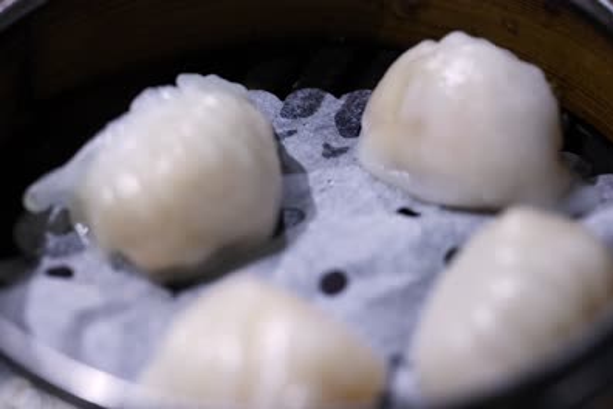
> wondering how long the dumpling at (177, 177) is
5.5 cm
